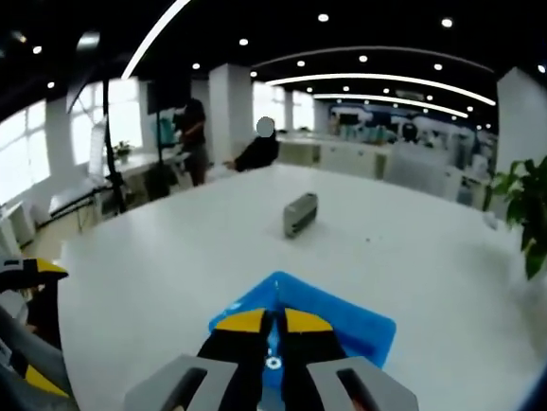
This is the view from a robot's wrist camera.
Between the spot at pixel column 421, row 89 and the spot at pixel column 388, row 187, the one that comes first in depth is the spot at pixel column 388, row 187.
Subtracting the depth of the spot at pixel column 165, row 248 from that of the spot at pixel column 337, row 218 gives 4.8 inches.
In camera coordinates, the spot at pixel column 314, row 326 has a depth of 3.2 inches.
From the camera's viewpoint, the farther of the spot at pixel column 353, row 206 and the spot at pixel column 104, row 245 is the spot at pixel column 353, row 206.
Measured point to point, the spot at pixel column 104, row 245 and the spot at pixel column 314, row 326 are 22.2 inches apart.
